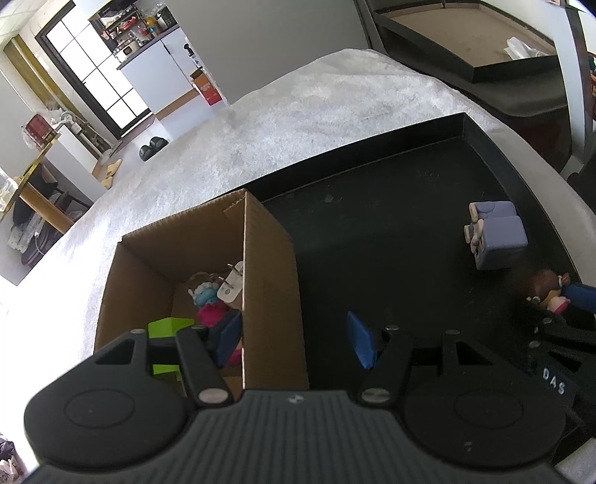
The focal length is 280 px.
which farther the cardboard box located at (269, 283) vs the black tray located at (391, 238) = black tray
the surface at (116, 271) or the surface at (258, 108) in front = surface at (116, 271)
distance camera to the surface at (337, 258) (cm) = 24.8
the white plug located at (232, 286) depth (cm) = 20.7
